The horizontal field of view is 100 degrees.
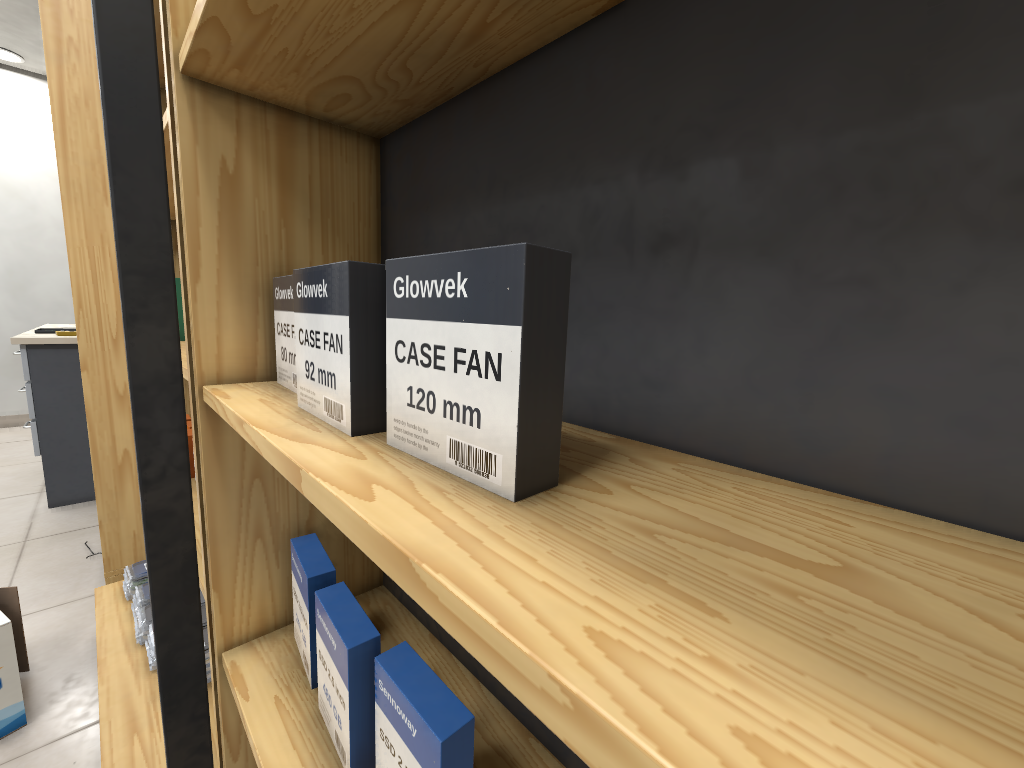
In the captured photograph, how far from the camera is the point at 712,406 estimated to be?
29.2cm

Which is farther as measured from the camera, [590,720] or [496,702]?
[496,702]

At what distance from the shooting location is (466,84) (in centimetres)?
43.9

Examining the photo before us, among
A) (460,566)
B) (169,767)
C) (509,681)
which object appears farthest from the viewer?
(169,767)

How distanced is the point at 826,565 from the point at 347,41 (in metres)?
0.500

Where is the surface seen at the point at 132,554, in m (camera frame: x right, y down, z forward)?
(-1.175, 0.528, 1.339)

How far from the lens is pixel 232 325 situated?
0.502 m

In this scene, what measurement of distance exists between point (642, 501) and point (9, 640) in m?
1.441

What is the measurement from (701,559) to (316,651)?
1.627 ft

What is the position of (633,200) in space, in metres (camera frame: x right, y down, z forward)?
(0.091, -0.137, 0.323)

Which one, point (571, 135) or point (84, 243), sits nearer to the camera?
point (571, 135)

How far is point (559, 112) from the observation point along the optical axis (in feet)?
1.201

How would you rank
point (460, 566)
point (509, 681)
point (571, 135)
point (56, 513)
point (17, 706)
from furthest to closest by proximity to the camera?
point (56, 513) → point (17, 706) → point (571, 135) → point (460, 566) → point (509, 681)

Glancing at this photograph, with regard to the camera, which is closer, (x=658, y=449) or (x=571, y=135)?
(x=658, y=449)

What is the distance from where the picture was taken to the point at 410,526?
187 mm

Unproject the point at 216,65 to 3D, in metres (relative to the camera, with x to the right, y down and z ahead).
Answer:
(-0.289, -0.311, 0.422)

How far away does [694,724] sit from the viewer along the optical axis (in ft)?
0.328

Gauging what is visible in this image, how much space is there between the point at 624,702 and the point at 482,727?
459 millimetres

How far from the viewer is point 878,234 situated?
0.224 metres

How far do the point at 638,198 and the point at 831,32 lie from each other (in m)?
0.128

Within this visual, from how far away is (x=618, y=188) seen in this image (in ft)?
1.087

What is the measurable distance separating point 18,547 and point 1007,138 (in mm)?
2676

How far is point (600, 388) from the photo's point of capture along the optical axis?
0.358 m
